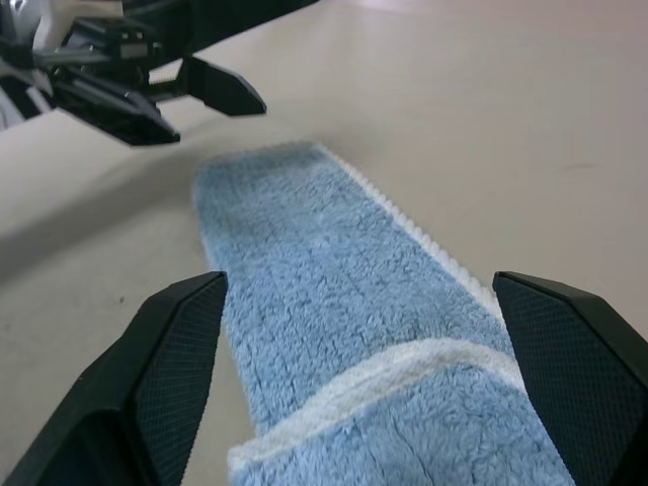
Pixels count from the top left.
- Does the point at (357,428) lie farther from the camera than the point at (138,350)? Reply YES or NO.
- YES
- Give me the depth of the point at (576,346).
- About 71 millimetres
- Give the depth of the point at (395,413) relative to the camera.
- About 135 millimetres
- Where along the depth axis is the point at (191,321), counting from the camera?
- About 78 millimetres
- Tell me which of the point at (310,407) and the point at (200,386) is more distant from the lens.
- The point at (310,407)
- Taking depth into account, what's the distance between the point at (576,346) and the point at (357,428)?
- About 84 millimetres
